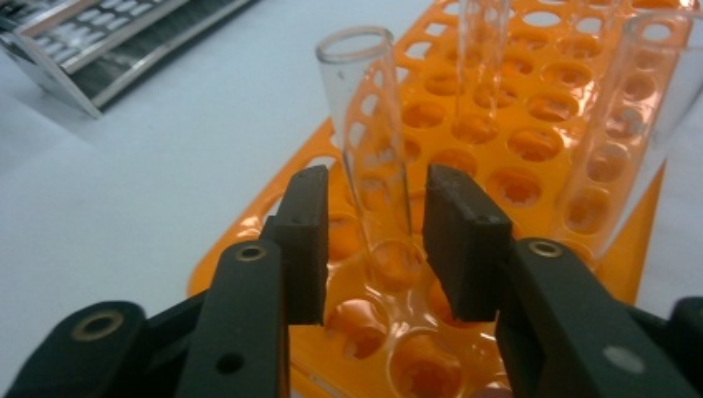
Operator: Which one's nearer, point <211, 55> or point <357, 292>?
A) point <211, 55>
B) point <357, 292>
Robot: B
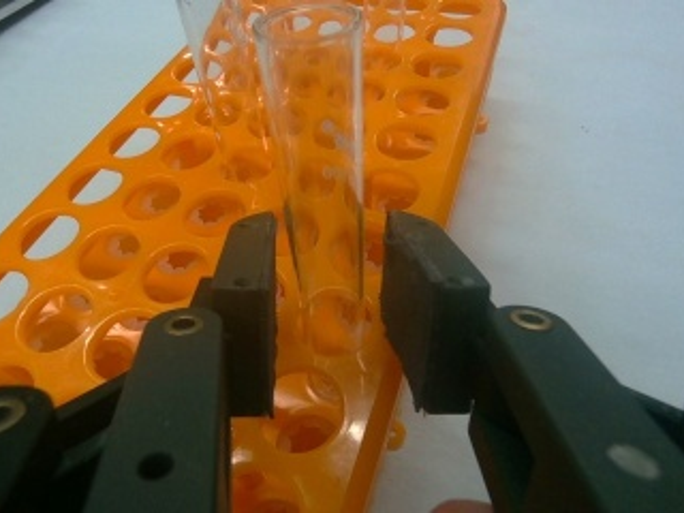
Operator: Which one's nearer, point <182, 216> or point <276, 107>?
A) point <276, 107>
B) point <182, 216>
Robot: A
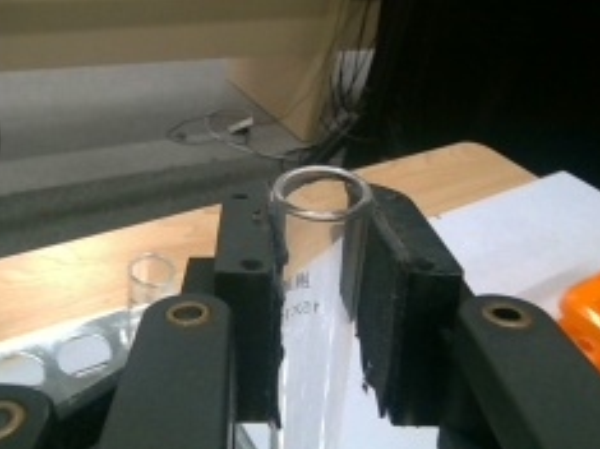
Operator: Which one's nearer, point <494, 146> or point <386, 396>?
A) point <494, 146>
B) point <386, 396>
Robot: B
